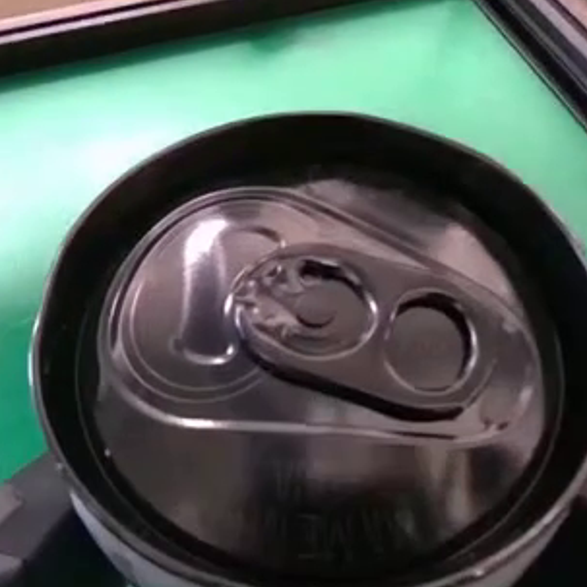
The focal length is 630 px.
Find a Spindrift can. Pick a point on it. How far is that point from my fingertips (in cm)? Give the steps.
Where the fingertips would meet: at (318, 438), depth ≈ 10.9 cm
Spindrift can: at (326, 349), depth ≈ 6.6 cm
Ahead = object depth - fingertip depth = 6.6 - 10.9 = -4.3 cm
Right of the fingertips ≈ -0.3 cm
Down from the fingertips ≈ -1.7 cm
Distance = √(ahead² + right² + down²) = √((-4.3)² + (-0.3)² + (-1.7)²) = 4.6 cm
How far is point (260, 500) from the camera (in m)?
0.062
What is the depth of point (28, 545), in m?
0.060
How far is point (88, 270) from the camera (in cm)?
7.7
